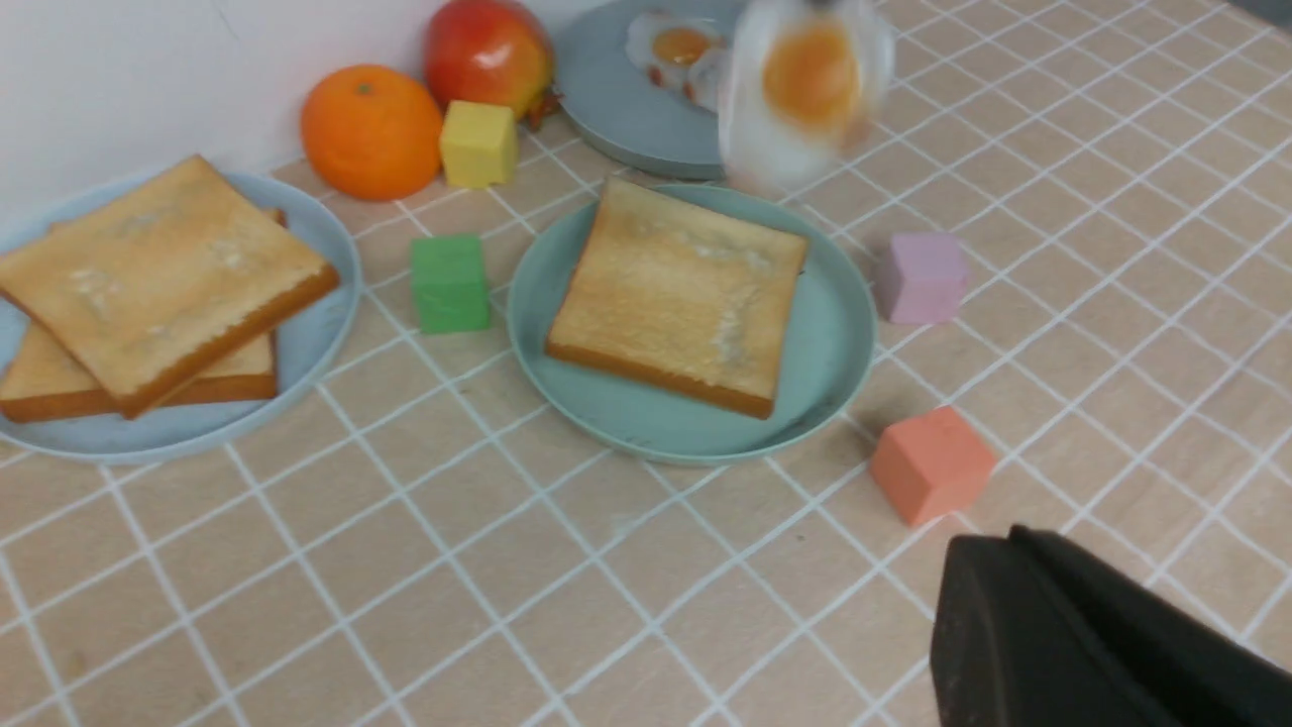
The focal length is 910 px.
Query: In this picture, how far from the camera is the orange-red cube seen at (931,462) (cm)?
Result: 38.9 cm
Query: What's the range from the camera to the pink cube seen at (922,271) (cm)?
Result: 47.2 cm
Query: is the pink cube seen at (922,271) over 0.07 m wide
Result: No
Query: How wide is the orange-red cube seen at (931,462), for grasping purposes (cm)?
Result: 4.7 cm
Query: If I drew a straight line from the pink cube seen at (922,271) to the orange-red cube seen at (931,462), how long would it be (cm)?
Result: 12.5 cm
